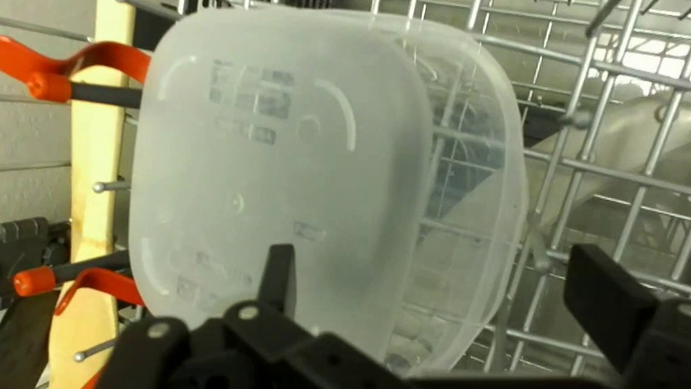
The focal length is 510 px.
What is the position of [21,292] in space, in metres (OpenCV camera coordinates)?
(-0.139, 0.042, 0.214)

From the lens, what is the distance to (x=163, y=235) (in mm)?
211

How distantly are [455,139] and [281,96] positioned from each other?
0.247 ft

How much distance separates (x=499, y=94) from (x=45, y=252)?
31.3cm

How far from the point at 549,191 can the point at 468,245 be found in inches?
1.96

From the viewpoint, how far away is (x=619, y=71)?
0.697ft

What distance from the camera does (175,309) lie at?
0.685 ft

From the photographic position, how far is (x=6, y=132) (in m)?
0.432

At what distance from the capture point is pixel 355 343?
0.170 m

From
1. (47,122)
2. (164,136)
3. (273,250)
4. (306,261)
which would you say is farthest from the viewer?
(47,122)

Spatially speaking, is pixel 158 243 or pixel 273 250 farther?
pixel 158 243

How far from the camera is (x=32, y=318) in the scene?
0.320m

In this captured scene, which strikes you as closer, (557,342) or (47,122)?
(557,342)

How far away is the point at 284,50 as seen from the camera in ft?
0.576

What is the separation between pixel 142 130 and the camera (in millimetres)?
213

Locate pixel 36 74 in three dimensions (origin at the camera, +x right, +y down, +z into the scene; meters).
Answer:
(-0.123, -0.048, 0.202)

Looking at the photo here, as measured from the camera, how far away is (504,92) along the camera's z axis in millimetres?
200

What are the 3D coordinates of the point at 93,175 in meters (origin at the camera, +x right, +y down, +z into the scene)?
(-0.160, -0.012, 0.319)

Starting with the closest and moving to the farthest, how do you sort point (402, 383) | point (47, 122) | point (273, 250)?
point (402, 383), point (273, 250), point (47, 122)

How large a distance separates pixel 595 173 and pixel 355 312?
5.05 inches

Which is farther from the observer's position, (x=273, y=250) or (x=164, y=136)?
(x=164, y=136)

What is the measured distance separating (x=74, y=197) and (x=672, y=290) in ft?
1.137
